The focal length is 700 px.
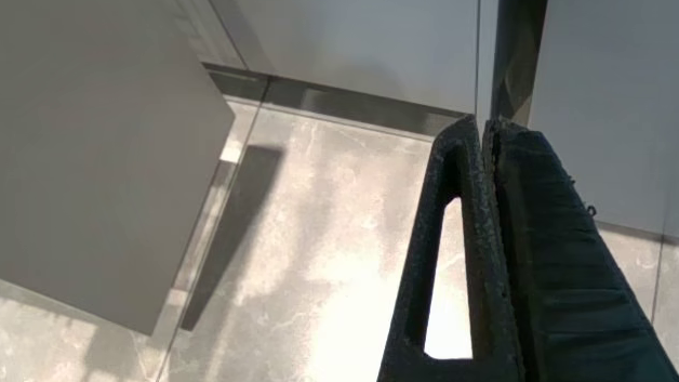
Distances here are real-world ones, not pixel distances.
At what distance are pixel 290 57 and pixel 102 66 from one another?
234mm

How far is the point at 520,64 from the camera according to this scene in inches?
22.95

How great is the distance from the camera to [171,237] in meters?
0.84

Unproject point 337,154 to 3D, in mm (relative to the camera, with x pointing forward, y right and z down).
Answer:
(899, 4, -47)

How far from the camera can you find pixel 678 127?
540 millimetres

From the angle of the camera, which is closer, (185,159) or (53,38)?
(53,38)

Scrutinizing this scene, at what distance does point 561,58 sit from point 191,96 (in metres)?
0.44

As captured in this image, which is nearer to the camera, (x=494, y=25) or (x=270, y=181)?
(x=494, y=25)

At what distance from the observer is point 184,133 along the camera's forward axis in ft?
2.65

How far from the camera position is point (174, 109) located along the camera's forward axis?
0.78m

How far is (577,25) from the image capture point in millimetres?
462

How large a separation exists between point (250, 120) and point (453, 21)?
37.3 cm

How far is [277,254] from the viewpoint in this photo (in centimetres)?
87.6

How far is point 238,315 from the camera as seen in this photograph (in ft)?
2.83

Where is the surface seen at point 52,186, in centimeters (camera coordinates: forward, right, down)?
(62.6, -23.5, -0.4)

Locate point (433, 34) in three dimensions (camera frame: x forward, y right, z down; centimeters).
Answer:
(67.6, 9.4, -15.3)

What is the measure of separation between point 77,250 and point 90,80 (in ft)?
0.52

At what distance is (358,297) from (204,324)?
0.614 ft

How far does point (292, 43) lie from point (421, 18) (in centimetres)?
18.2

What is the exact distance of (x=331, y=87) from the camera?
36.59 inches

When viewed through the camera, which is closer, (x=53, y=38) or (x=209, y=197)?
(x=53, y=38)
